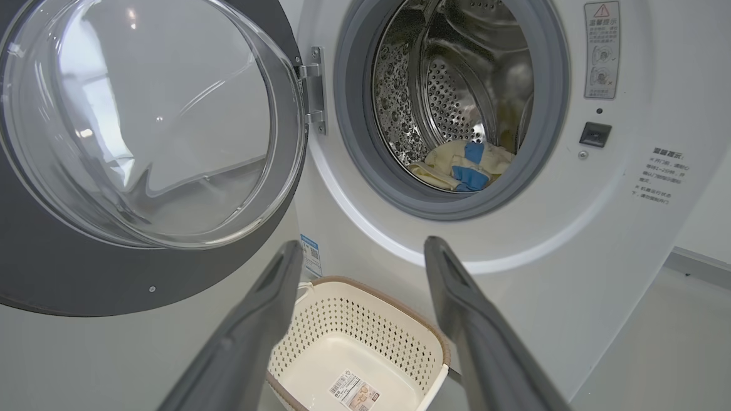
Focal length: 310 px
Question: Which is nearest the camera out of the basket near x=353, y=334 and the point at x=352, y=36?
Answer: The point at x=352, y=36

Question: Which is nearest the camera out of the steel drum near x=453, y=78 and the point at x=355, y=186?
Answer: The point at x=355, y=186

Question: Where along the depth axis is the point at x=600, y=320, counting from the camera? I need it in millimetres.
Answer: Around 340 millimetres

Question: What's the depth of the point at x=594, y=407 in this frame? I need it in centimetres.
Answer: Around 52.1 centimetres

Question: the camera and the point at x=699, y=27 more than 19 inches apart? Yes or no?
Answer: No

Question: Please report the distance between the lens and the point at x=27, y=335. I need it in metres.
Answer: Around 0.643 metres

